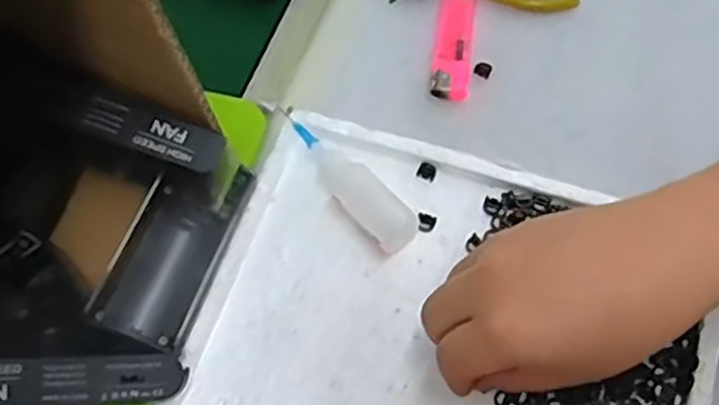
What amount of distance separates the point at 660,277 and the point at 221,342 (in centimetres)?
21.4

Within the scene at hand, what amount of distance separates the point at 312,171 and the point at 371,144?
36mm

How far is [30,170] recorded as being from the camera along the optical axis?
35.7 cm

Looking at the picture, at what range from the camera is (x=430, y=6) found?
45.6 cm

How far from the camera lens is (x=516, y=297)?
273mm

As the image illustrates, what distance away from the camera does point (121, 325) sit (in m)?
0.36

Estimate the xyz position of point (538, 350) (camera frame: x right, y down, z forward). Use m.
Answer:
(0.070, 0.058, 0.270)

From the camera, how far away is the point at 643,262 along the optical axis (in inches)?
10.74

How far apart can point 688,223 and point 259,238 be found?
213 mm

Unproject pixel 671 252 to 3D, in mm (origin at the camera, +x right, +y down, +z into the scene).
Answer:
(124, 20, 275)

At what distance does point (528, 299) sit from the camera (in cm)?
27.2

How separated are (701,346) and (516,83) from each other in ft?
0.61

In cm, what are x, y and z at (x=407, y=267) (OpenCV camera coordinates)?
(2.6, 3.5, 37.5)

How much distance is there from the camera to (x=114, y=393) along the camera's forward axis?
0.33 metres

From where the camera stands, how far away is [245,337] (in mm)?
367

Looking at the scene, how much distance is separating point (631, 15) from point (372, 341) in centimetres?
26.7

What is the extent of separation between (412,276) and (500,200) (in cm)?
6.4

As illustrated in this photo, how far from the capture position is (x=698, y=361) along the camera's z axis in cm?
33.5
